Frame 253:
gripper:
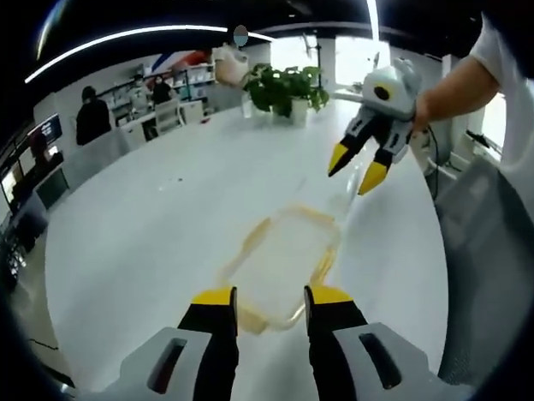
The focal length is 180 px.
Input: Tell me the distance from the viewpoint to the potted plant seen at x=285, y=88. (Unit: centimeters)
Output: 61.4
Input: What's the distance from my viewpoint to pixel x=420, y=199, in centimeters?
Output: 30.2
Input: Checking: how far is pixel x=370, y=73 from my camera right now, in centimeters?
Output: 16.5
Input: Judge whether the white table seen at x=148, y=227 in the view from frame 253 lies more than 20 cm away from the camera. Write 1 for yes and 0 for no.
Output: 1
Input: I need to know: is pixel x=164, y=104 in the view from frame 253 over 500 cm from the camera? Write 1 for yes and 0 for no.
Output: 0
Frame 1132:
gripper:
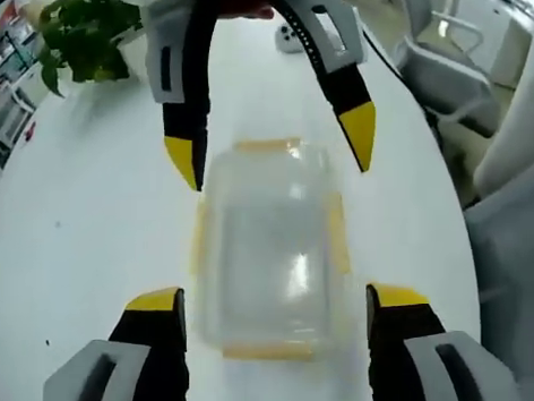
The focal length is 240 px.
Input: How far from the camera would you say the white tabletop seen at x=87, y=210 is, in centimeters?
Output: 29.7
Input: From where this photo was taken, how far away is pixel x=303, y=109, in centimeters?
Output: 32.3
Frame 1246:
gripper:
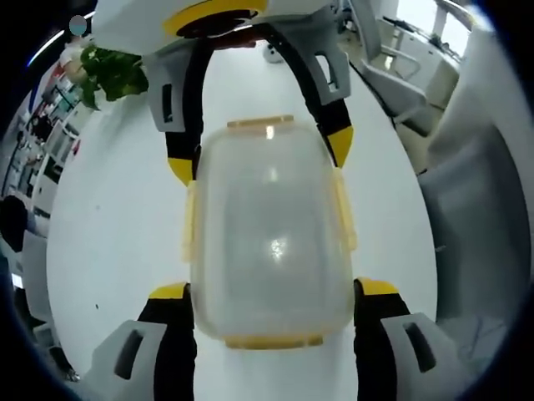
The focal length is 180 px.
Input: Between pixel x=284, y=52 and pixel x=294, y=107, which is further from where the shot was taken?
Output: pixel x=294, y=107
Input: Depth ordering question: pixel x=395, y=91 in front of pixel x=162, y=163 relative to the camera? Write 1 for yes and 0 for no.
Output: 0
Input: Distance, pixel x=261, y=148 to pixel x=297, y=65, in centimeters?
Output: 8.0
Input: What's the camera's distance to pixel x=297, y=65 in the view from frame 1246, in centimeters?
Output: 7.8
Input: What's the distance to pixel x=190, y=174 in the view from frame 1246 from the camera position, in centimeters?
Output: 12.9
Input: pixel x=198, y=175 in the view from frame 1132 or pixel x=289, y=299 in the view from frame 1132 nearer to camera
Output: pixel x=198, y=175 in the view from frame 1132
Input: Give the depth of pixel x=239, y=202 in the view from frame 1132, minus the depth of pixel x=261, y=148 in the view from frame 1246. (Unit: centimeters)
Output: 12.4
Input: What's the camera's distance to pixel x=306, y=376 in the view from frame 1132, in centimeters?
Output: 18.1
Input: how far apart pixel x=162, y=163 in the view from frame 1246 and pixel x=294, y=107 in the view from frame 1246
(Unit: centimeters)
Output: 24.2
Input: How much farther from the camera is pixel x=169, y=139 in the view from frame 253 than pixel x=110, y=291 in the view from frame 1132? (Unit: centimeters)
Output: 50.3
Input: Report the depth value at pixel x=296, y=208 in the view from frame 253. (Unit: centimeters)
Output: 30.7
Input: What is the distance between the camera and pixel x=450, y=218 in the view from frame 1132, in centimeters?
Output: 22.2
